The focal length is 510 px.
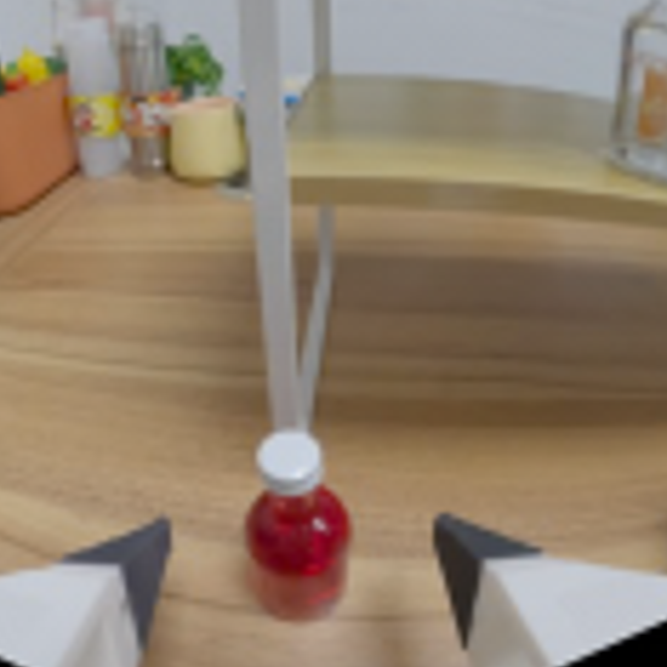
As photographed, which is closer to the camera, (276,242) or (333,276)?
(276,242)

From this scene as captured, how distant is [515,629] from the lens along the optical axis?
8.0 centimetres

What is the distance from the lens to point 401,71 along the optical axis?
1.722 metres

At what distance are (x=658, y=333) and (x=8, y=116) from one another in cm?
67.6

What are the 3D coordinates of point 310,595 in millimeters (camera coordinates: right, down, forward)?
(-6, 97, 165)

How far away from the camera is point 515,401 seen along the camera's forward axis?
0.288 meters

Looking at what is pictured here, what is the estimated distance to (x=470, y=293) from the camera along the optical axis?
379mm

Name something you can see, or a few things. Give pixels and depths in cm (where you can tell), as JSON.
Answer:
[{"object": "orange pot", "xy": [2, 145], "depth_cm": 44.7}, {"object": "white post", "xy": [276, 76], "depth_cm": 12.7}, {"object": "shelf", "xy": [567, 173], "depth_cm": 15.5}, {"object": "clear glass bottle", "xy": [658, 76]}, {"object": "small red bottle", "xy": [299, 533], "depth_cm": 15.2}, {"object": "yellow cup", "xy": [208, 139], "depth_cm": 51.9}]

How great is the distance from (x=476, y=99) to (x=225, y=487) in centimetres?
24.5

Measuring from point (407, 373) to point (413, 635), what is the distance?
6.50 inches

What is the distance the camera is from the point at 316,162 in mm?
156

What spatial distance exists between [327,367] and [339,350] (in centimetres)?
1.8

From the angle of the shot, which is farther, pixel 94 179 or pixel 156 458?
pixel 94 179

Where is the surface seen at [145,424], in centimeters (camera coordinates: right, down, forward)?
(-10.7, 5.5, 27.1)

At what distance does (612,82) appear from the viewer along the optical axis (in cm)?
163.7

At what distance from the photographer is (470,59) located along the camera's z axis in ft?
5.469

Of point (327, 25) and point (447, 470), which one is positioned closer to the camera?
point (447, 470)

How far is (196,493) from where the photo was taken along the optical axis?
23.7 cm
